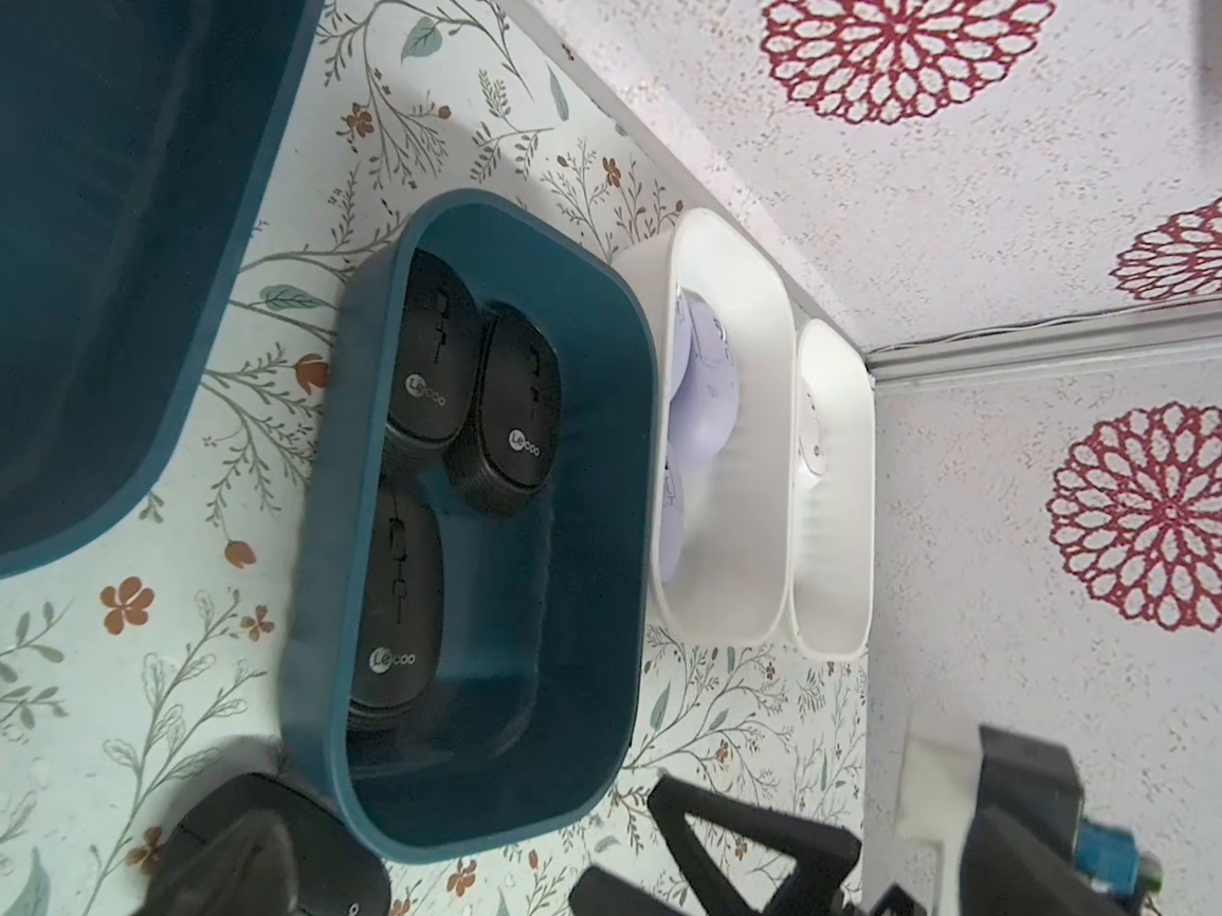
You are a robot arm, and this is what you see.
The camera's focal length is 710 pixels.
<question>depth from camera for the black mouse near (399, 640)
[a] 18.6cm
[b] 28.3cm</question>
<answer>b</answer>
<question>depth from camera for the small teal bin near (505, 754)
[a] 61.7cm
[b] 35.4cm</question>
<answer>b</answer>
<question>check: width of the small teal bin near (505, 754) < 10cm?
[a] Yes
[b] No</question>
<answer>b</answer>
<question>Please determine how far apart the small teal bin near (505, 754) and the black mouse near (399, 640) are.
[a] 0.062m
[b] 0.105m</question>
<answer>b</answer>
